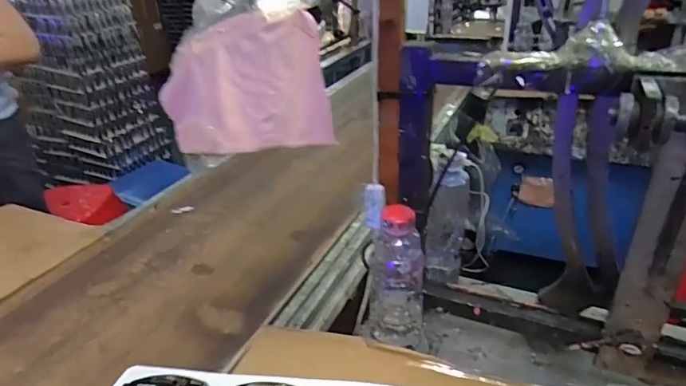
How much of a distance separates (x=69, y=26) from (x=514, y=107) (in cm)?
212.4

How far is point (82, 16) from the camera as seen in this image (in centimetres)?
231.2

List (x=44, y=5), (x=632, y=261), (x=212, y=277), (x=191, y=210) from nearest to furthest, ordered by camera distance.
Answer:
1. (x=632, y=261)
2. (x=212, y=277)
3. (x=191, y=210)
4. (x=44, y=5)

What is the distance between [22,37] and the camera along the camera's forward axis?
1203 millimetres

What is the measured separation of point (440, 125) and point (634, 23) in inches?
41.76

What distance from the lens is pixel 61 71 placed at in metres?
2.411

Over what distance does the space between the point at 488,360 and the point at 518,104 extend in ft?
4.386

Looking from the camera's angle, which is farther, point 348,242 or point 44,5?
point 44,5

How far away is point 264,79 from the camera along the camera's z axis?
422 mm

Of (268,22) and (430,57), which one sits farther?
(430,57)

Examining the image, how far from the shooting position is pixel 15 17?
1190mm

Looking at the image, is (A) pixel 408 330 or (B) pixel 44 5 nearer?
(A) pixel 408 330

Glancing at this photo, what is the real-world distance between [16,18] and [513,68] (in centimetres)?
131.2

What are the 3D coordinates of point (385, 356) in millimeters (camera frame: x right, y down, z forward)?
(54, 209, 581)

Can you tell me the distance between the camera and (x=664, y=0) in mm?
1530

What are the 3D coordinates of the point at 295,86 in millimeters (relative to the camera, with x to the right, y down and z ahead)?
(-45, -100, 428)

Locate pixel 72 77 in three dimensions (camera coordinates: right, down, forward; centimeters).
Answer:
(-141.6, -60.5, 238.8)

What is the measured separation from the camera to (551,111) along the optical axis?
1.638 metres

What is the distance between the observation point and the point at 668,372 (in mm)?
502

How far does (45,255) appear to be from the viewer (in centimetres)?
96.4

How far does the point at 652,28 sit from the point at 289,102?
66.43 inches

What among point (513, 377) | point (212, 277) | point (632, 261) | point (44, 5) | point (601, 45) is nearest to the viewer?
point (601, 45)

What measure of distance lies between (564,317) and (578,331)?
34mm
